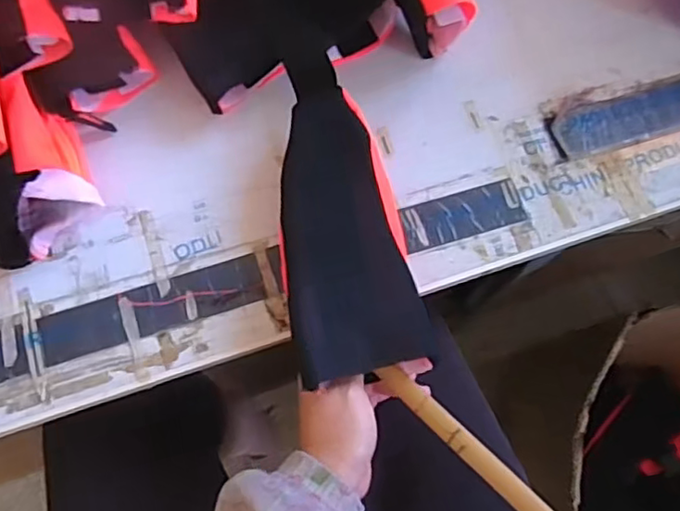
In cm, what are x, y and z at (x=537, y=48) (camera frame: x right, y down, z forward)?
(17.8, -18.7, 54.5)

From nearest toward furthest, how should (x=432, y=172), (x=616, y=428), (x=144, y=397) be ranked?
(x=432, y=172), (x=144, y=397), (x=616, y=428)

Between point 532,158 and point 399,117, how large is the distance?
0.388 feet

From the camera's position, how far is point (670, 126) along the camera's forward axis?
0.529m

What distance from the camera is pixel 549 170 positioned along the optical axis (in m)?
0.516

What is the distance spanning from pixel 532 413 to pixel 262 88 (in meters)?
0.856

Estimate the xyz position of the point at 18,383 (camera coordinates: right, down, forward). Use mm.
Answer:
(-236, 93, 457)

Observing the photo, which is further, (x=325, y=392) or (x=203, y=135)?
(x=203, y=135)

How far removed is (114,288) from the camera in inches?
18.91

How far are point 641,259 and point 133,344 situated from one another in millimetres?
1001

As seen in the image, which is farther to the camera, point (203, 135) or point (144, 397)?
point (144, 397)

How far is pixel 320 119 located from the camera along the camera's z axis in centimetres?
47.6

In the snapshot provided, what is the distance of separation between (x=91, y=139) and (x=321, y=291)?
9.32 inches

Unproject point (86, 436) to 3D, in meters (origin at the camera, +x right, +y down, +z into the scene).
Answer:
(-0.218, 0.154, 0.535)

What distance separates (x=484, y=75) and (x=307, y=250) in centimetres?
23.3

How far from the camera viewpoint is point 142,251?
19.25 inches

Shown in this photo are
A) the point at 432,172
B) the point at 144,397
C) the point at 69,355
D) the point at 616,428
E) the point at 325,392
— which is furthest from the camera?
the point at 616,428

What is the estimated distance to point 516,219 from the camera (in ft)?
1.649

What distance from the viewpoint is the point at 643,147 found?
1.714 ft

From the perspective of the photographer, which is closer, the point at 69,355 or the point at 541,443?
the point at 69,355

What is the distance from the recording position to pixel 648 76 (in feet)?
1.764

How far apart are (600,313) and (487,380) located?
29.5cm

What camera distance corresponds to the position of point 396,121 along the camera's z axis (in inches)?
20.74
